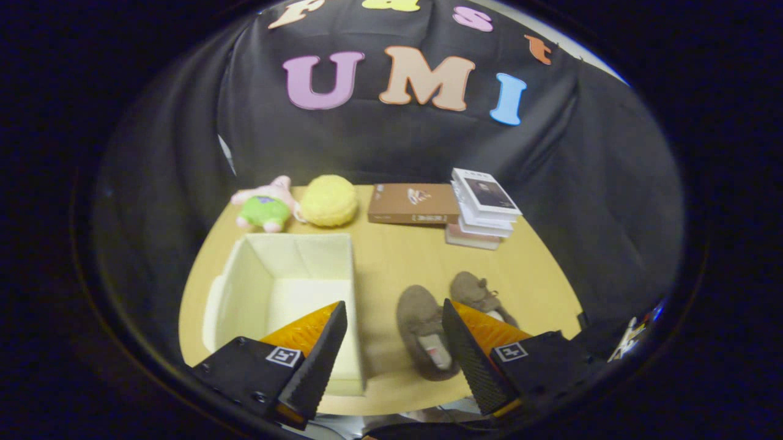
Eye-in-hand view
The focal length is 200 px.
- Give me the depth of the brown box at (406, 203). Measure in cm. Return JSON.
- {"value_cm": 57.5}
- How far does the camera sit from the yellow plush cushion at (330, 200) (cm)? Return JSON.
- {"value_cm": 48.3}
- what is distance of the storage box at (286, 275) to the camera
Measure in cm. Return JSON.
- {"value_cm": 36.4}
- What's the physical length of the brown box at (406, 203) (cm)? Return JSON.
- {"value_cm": 25.8}
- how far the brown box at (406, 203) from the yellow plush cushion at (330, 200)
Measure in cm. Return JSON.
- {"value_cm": 21.5}
